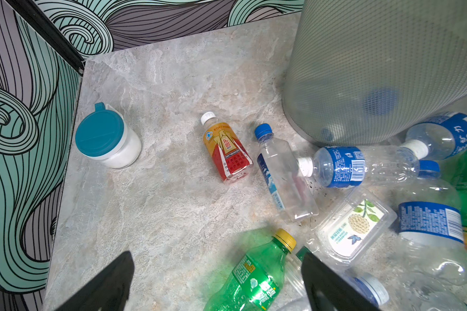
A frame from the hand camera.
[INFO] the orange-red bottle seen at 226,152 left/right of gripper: right
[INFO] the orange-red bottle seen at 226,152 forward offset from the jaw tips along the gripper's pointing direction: 203 millimetres
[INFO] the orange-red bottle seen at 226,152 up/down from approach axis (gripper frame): 34 millimetres down
